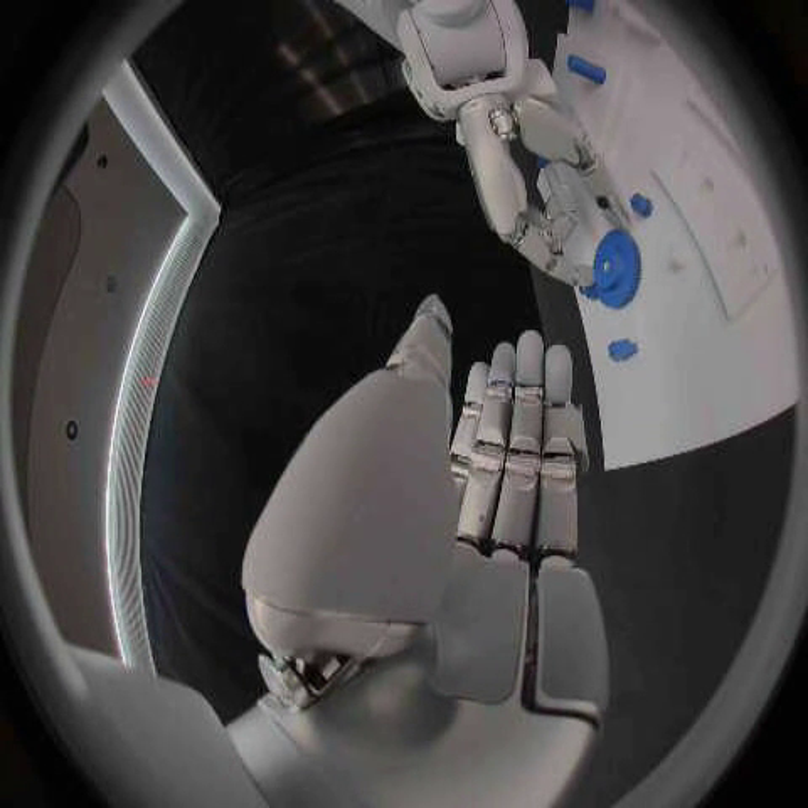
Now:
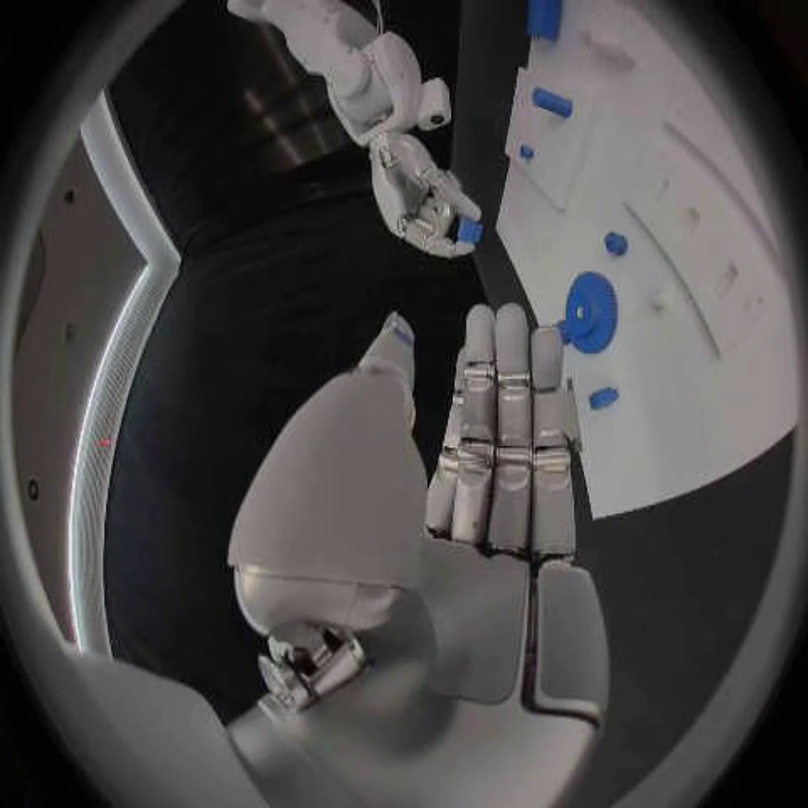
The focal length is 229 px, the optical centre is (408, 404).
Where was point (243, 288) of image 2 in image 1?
[284, 234]
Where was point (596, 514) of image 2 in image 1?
[609, 465]
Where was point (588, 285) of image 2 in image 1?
[615, 242]
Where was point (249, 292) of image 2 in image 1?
[291, 237]
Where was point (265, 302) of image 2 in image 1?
[306, 246]
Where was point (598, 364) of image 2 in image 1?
[620, 318]
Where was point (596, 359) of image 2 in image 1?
[619, 313]
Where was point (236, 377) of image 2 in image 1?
[278, 317]
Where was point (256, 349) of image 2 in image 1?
[298, 290]
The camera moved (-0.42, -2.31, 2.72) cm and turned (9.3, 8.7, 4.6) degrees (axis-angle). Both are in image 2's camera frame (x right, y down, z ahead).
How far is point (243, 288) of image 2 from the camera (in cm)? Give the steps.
Match in image 1: (284, 234)
Lens distortion: too large to triangulate
Depth by eye ≈ 86.4 cm
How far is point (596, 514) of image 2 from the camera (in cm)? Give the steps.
Match in image 1: (609, 465)
Lens distortion: too large to triangulate
Depth by eye ≈ 17.1 cm
